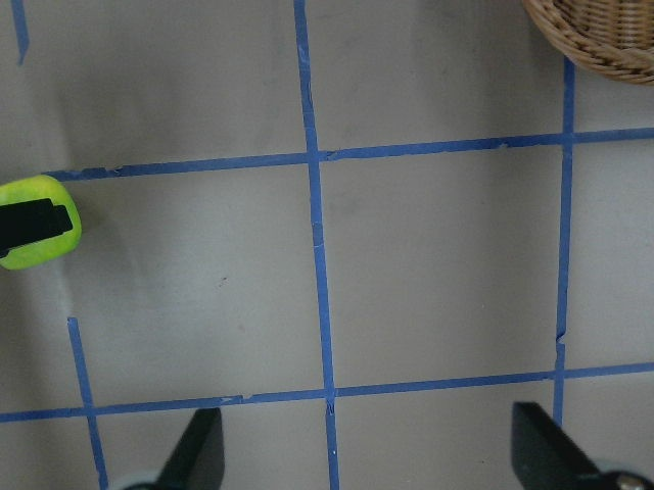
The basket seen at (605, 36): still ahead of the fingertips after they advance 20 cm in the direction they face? yep
